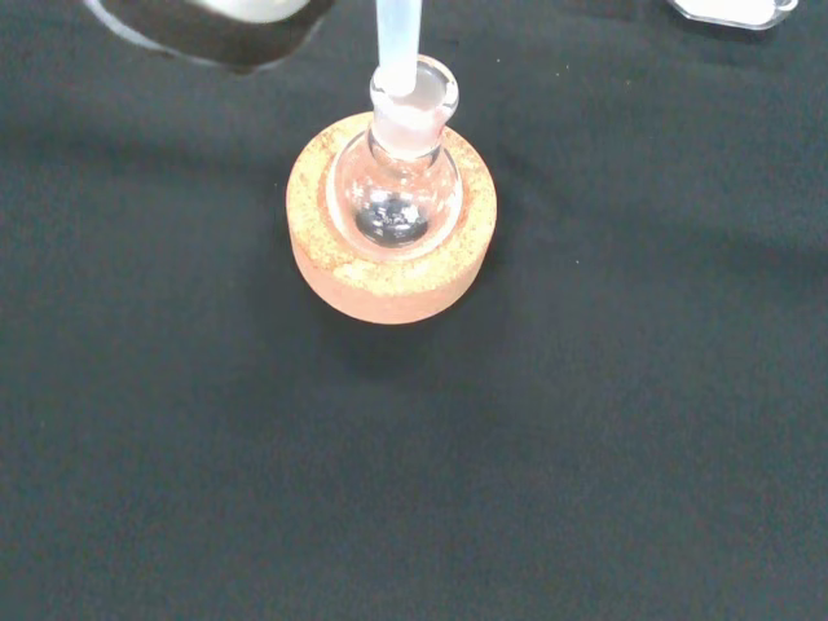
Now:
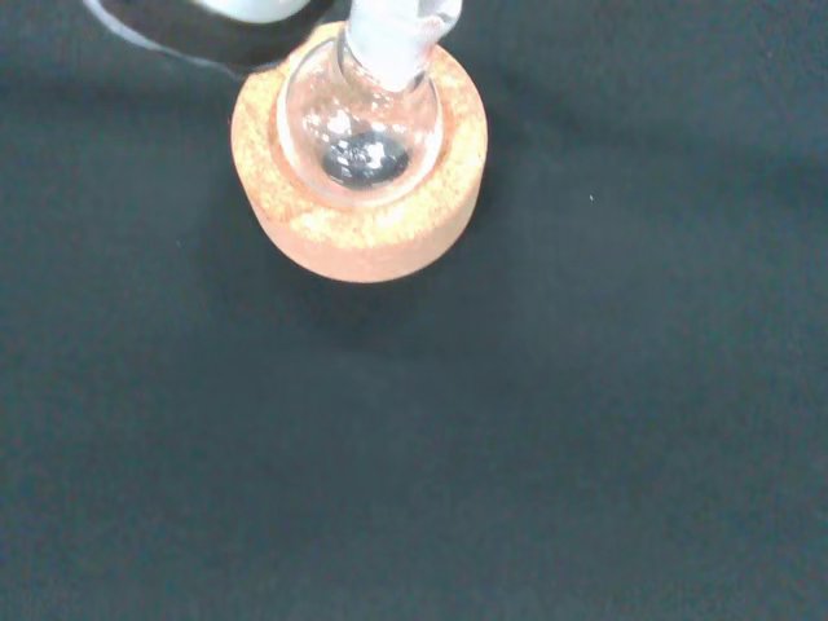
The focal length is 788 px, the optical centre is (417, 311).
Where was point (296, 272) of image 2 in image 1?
[330, 314]
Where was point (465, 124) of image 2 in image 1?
[478, 198]
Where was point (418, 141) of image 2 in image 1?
[439, 210]
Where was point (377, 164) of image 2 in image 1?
[405, 227]
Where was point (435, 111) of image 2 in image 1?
[453, 187]
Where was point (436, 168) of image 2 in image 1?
[454, 233]
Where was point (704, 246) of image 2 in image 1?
[670, 306]
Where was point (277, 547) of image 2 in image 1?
[309, 545]
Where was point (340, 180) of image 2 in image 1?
[374, 239]
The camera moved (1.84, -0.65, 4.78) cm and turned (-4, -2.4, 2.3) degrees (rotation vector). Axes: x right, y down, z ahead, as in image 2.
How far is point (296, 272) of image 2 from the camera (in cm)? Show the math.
In image 1: (330, 314)
Lens distortion: small
Without the rotation = (330, 314) rotated by (4, 2.4, -2.3) degrees = (362, 262)
Shift in x = 362 - 296 = 66 px
Pixels from centre = 362 - 417 = -55 px
Depth = (focal length × move right - pixels from centre × move ahead) / shift = (788 × 1.84 - (-55) × 4.78) / 66 = (1449.92 - (-262.9)) / 66 = 1712.82 / 66 = 26.0 cm
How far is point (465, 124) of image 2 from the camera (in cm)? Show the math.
In image 1: (478, 198)
Lens distortion: small
Without the rotation = (478, 198) rotated by (4, 2.4, -2.3) degrees = (507, 138)
Shift in x = 507 - 465 = 42 px
Pixels from centre = 507 - 417 = 90 px
Depth = (focal length × move right - pixels from centre × move ahead) / shift = (788 × 1.84 - 90 × 4.78) / 42 = (1449.92 - 430.2) / 42 = 1019.72 / 42 = 24.3 cm
